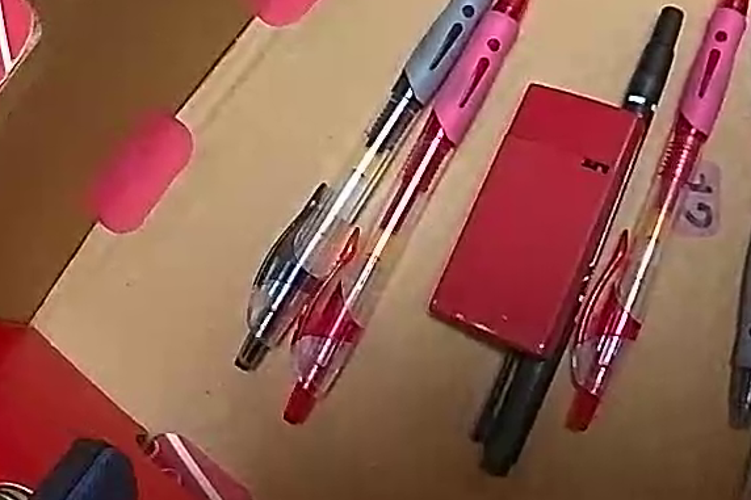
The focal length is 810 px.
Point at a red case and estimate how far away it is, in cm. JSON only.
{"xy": [546, 201], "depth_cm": 20.8}
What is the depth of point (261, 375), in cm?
21.8
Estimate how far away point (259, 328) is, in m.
0.21
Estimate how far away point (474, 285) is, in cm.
20.7
